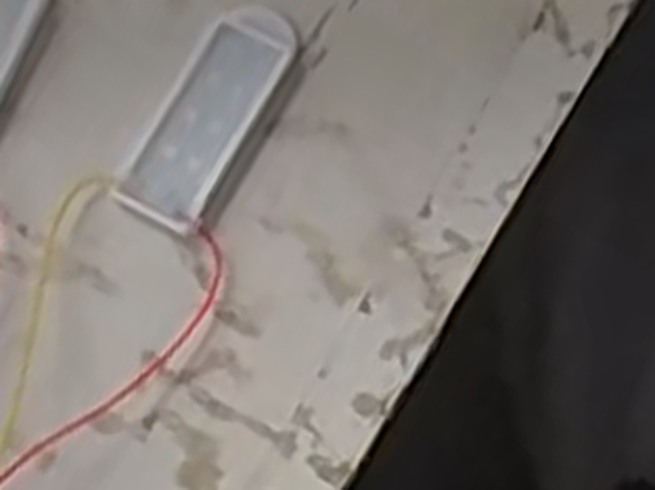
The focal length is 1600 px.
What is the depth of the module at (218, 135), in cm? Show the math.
Opposite edges: (278, 13), (152, 222)
Real size ≈ 5.6 cm
Apparent size = √((278 − 152)² + (222 − 13)²) = 244 px
Depth = focal length × real size ÷ apparent size = 1600 × 5.6 ÷ 244 = 36.7 cm
